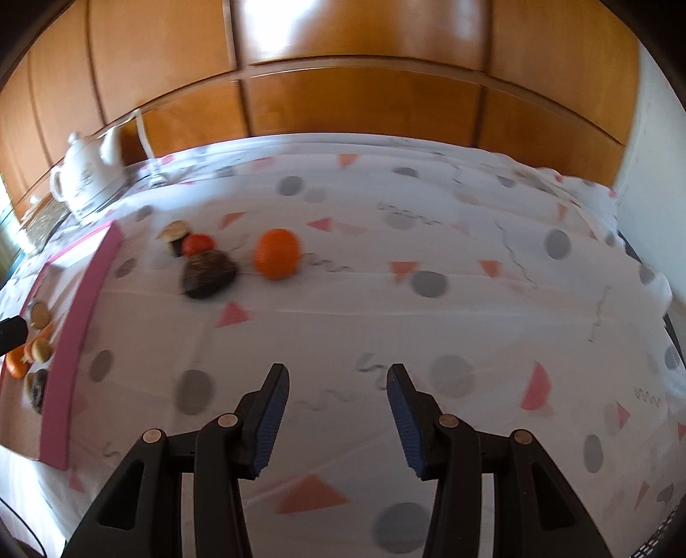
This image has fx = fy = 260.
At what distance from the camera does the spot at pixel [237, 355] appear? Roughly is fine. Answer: It's 16 cm away.
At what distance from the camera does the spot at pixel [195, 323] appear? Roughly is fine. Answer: It's 18 cm away.
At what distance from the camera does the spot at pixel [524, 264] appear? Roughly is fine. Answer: It's 21 cm away.
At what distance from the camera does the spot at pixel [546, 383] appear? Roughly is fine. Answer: It's 14 cm away.
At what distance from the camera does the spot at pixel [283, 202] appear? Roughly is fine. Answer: It's 28 cm away.
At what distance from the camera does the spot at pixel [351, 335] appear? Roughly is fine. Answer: It's 17 cm away.
